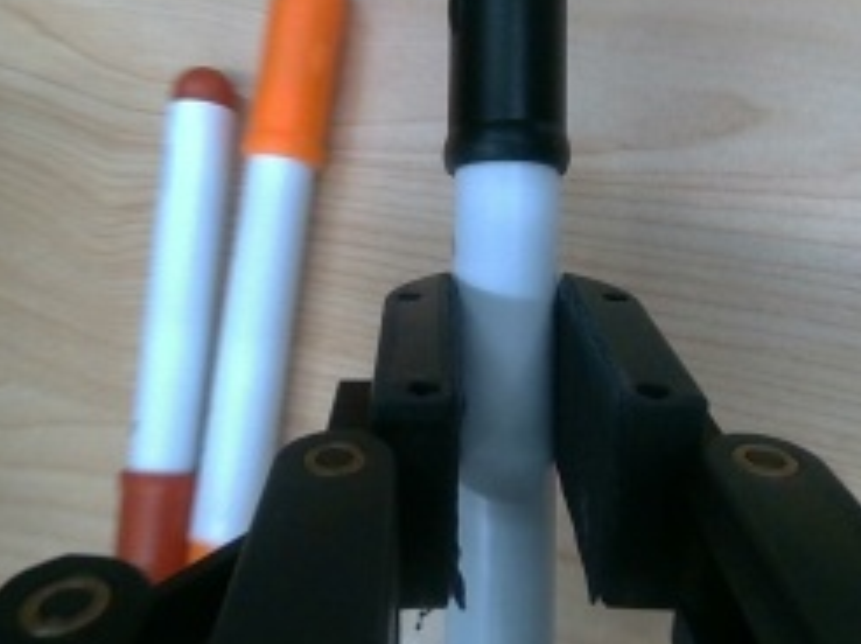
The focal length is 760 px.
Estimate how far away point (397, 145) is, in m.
0.170
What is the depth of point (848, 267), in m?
0.147
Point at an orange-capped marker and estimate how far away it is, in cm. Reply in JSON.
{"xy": [309, 5], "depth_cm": 16.3}
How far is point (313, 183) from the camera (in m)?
0.164
